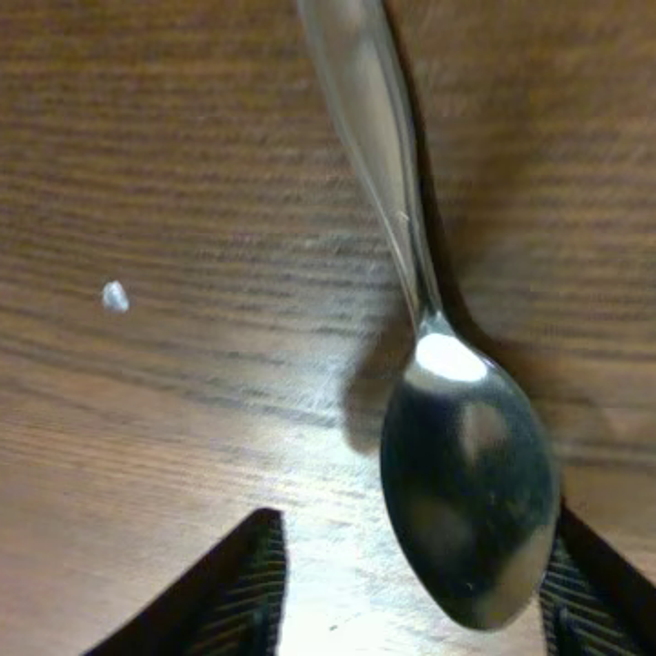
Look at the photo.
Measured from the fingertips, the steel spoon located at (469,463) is 2.0 cm away.
